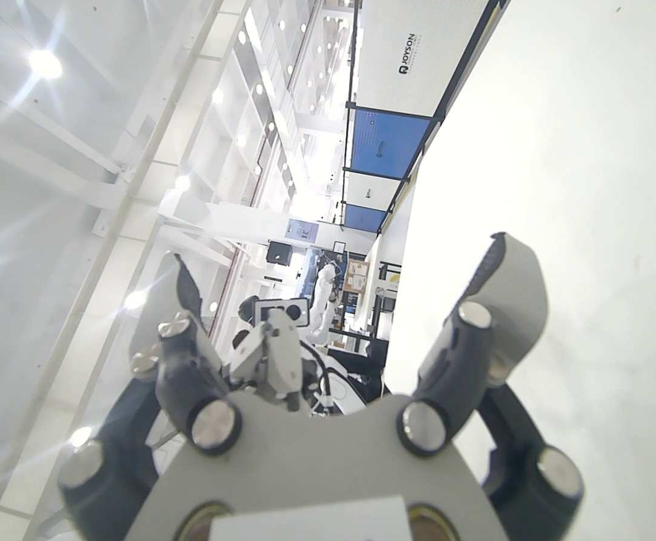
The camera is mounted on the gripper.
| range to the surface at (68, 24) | 3.8 m |
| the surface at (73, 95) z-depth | 4.2 m |
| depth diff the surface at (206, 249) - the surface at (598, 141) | 7.2 m |
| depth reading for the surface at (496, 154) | 0.3 m |
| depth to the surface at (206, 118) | 6.0 m |
